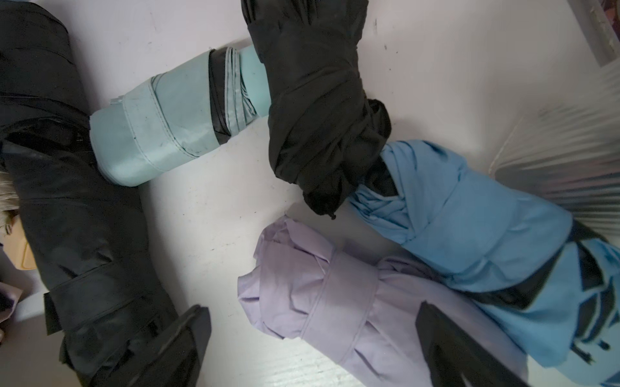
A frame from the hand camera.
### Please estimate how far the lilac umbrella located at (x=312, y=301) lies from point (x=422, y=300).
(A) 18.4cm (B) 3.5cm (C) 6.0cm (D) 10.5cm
(C)

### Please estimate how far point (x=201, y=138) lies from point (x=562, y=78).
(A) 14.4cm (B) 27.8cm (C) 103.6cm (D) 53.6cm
(B)

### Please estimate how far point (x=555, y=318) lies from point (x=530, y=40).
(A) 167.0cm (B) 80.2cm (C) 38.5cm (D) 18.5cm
(D)

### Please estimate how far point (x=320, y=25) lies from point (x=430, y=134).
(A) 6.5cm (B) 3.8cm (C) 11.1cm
(C)

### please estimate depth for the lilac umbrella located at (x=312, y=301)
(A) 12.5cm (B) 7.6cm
(A)

